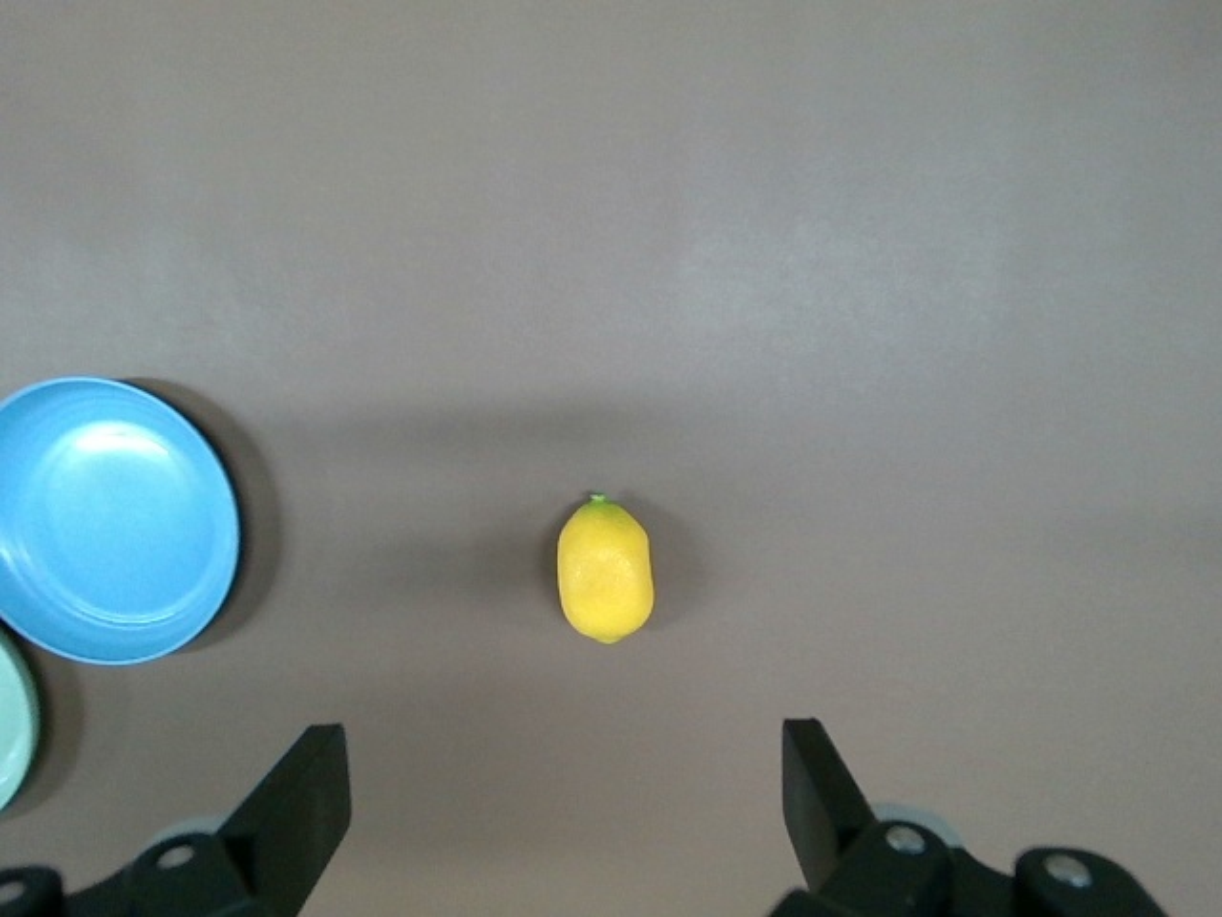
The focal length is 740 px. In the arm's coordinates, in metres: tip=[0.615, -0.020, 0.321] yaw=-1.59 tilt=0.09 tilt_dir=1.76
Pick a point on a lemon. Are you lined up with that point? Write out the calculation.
Lemon: pixel (604, 577)
Spot straight below the gripper: (638, 485)
Gap right in the image ≈ -0.018 m
Gap up in the image ≈ -0.045 m
Image right, in the arm's axes = (cos(yaw), sin(yaw)) = (cos(-1.59), sin(-1.59)) = (-0.019, -1.000)
Image up, in the arm's axes = (-sin(yaw), cos(yaw)) = (1.000, -0.019)
Move = gap right × image right + gap up × image up = -0.018 × (-0.019, -1.000) + (-0.045) × (1.000, -0.019) = (-0.045, 0.019) m
New position = tip + move = (0.615, -0.020) + (-0.045, 0.019) = (0.570, -0.001) m
Length of the move = √((-0.045)² + 0.019²) = 0.049 m
Lined up (within 0.02 m)? 0.049 ≥ 0.02, so no
